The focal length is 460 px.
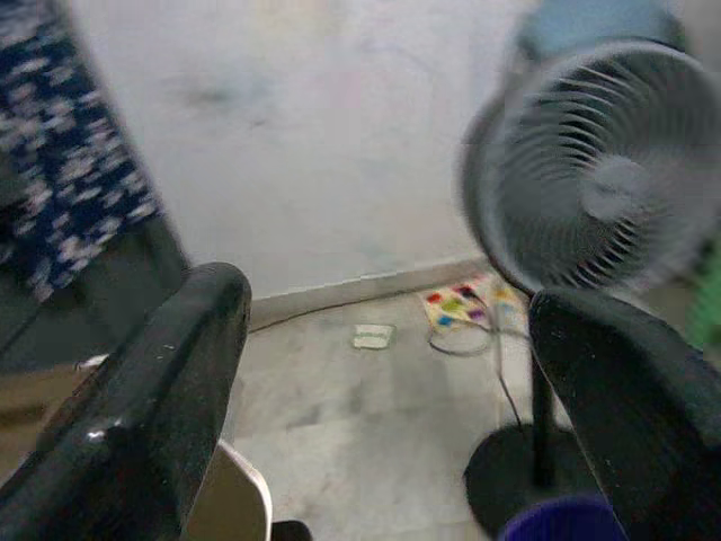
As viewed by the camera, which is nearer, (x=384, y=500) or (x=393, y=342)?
(x=384, y=500)

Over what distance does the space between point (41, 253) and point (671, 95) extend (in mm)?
904

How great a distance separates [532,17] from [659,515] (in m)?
1.204

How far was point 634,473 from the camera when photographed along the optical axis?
69 mm

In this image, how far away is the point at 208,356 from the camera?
0.075m

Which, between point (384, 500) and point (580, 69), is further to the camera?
point (384, 500)

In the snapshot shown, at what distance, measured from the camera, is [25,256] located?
74.9cm

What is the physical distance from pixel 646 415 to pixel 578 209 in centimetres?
42.7

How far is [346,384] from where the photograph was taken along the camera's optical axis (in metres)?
1.160

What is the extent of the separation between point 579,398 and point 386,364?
113.1 centimetres

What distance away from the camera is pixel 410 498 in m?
0.893

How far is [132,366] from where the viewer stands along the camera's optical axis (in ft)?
0.205

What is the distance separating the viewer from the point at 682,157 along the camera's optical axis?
0.443 m

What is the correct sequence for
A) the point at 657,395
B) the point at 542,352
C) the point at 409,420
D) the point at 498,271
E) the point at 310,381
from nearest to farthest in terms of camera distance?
the point at 657,395
the point at 542,352
the point at 498,271
the point at 409,420
the point at 310,381

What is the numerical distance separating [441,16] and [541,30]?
0.228 metres

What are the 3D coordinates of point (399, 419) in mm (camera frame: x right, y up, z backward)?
(81, -336, -1045)

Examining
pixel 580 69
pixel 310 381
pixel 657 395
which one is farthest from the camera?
pixel 310 381

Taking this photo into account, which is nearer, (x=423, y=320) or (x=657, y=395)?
(x=657, y=395)

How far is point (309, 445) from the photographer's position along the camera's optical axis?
3.387ft

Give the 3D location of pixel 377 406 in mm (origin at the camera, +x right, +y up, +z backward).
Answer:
(34, -317, -1088)

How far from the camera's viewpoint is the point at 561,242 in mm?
468

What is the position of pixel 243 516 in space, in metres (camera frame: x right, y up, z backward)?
(-0.096, -0.196, -0.368)

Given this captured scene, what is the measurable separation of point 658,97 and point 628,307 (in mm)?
446
